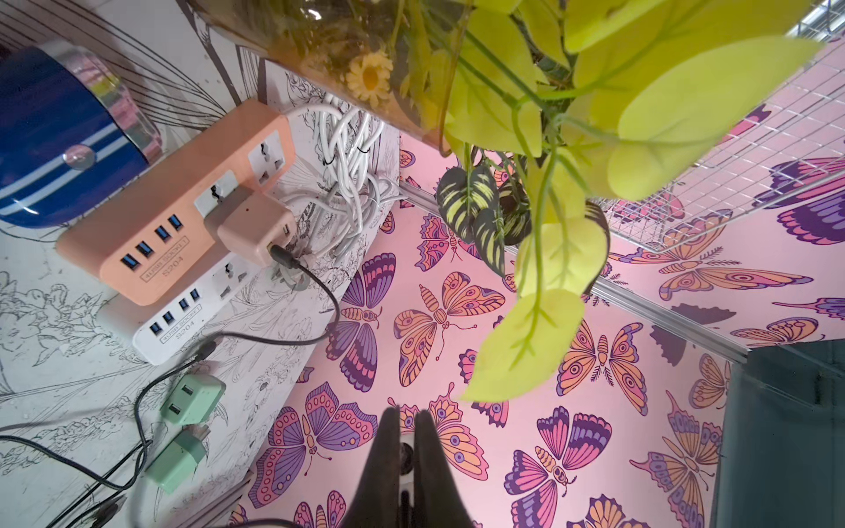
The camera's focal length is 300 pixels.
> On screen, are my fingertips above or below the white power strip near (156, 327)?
below
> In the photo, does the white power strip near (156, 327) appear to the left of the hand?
yes
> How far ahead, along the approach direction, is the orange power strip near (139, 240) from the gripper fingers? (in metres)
0.094 metres
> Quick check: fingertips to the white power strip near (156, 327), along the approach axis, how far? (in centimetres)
10.3 centimetres
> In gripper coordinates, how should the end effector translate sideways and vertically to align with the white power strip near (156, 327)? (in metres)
0.176 metres to the left, 0.046 metres down
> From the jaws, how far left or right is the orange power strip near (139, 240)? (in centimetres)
15.5 centimetres to the left
